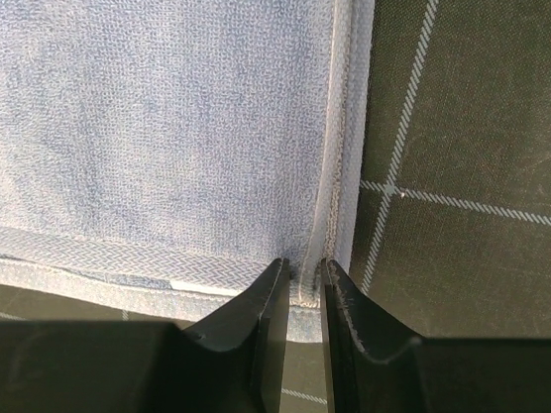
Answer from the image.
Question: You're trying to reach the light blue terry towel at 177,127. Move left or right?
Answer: Left

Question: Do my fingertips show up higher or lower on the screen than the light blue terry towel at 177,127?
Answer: Lower

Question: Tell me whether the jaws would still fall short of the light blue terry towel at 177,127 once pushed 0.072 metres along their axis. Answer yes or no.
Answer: No

